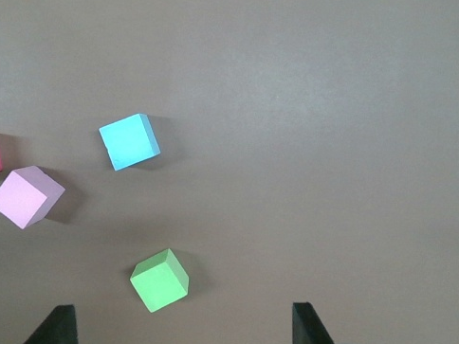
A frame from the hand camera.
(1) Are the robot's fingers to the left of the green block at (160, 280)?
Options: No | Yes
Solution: No
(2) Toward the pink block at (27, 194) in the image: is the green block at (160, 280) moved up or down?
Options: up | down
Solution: up
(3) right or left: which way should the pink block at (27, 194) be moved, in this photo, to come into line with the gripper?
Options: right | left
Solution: right
